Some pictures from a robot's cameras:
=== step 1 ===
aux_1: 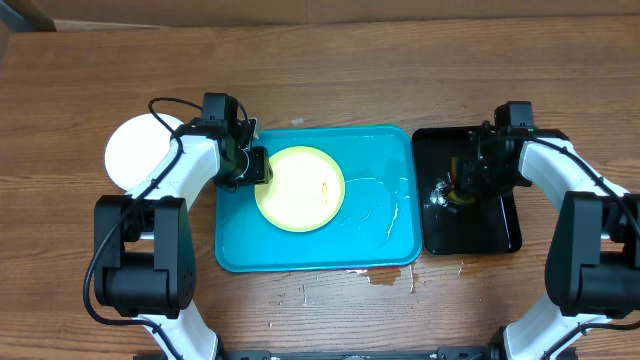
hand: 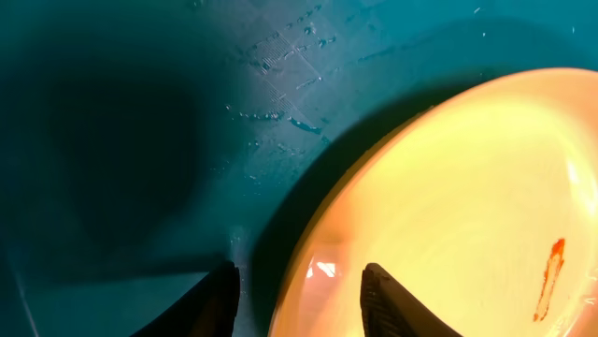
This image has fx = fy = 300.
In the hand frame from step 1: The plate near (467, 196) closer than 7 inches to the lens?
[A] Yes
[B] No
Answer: A
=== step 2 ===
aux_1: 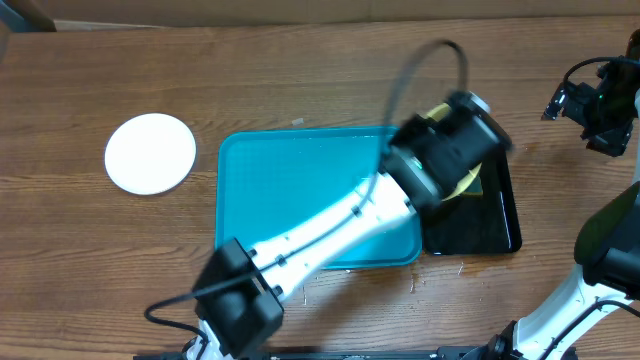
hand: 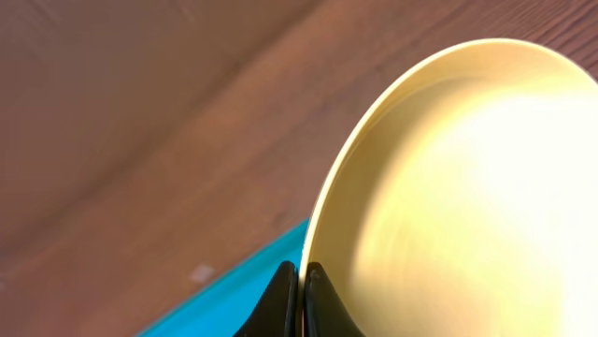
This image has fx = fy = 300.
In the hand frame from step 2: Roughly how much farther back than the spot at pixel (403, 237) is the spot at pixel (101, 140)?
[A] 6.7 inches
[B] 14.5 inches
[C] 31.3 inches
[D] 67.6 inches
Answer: B
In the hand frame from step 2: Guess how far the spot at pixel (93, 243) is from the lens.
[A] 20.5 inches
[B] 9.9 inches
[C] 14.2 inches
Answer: A
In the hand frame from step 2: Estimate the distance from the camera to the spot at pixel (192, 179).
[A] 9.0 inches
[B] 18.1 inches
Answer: B
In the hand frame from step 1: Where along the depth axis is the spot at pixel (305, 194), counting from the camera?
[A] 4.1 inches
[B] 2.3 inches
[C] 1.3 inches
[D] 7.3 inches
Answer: A
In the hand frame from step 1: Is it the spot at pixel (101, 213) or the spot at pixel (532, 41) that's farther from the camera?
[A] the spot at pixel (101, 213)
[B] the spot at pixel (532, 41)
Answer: B
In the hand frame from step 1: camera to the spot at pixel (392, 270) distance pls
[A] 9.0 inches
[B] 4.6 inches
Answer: B
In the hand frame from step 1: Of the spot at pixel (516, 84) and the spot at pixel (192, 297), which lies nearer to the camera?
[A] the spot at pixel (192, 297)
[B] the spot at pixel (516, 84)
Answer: A
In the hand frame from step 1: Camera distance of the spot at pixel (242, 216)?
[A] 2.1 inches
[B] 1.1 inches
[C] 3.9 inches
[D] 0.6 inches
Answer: C
